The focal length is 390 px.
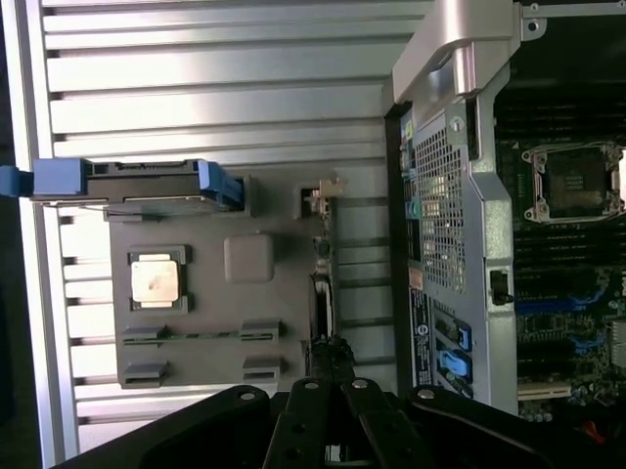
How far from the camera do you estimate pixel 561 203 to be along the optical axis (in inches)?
14.33

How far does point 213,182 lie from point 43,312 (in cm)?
27.8

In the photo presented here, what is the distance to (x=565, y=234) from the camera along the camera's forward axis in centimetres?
36.5

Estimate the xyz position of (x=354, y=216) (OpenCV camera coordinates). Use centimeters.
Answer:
(4.2, -2.2, 37.9)

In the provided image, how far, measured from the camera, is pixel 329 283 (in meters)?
0.300

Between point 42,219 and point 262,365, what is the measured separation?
0.256 m

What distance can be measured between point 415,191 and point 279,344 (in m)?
0.194

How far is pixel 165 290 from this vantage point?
0.354m

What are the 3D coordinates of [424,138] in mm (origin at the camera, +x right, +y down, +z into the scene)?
(87, -79, 299)

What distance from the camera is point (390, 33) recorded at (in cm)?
37.0

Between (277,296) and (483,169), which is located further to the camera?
(277,296)

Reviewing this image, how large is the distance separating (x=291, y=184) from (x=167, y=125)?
13.3cm

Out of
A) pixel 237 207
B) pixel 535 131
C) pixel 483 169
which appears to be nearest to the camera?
pixel 483 169

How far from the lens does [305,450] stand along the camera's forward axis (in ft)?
0.248

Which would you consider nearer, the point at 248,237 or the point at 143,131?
the point at 248,237

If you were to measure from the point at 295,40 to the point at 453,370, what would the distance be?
321 mm

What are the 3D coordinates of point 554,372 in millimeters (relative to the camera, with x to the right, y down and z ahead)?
(235, 130, 371)

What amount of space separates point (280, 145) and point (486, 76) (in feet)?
0.677

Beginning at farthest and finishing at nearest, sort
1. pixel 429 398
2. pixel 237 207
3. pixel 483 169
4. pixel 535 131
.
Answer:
pixel 535 131
pixel 237 207
pixel 483 169
pixel 429 398

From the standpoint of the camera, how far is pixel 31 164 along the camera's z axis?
36.6 centimetres

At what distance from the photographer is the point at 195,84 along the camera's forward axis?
1.211ft

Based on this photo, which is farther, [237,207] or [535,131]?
[535,131]

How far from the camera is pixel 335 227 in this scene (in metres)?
0.377
